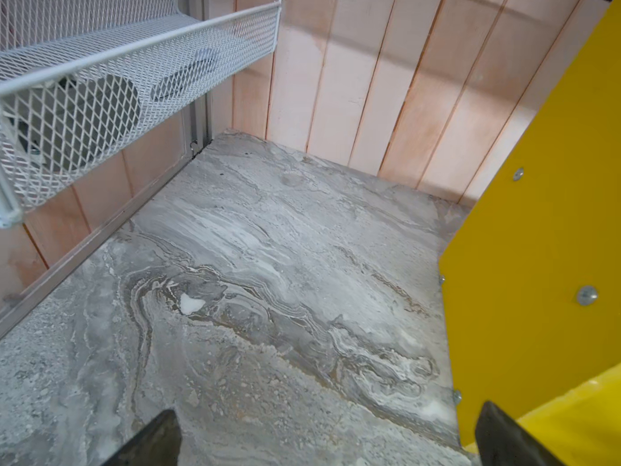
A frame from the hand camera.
How far into the scene is the yellow side panel at <603, 182>, counting from the camera? Tell me briefly.
About 16.3 centimetres from the camera.
